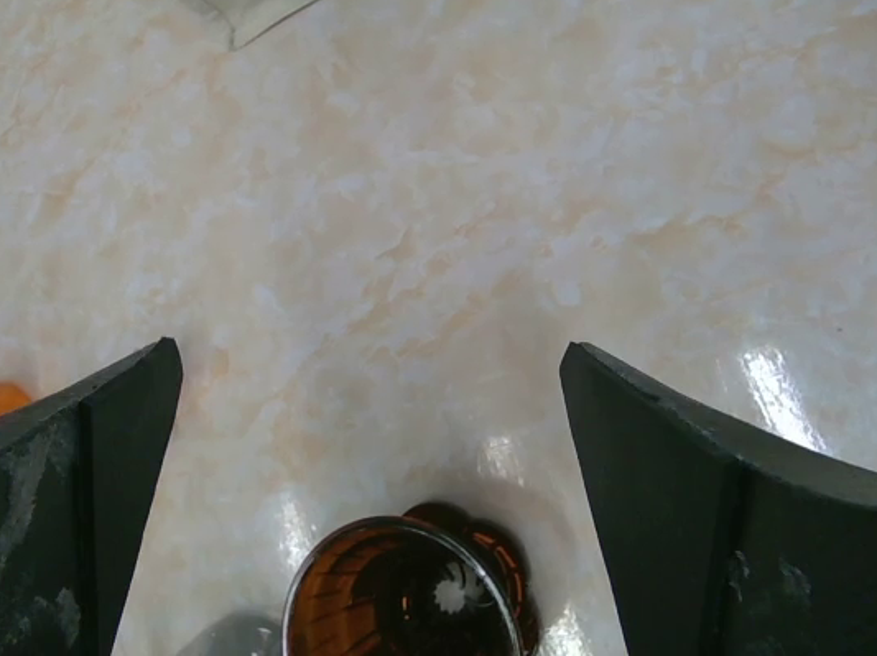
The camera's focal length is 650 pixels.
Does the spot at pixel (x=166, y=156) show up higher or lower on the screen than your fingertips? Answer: higher
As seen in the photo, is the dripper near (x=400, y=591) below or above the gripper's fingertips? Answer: below
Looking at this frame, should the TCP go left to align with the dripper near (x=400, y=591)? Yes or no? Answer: no
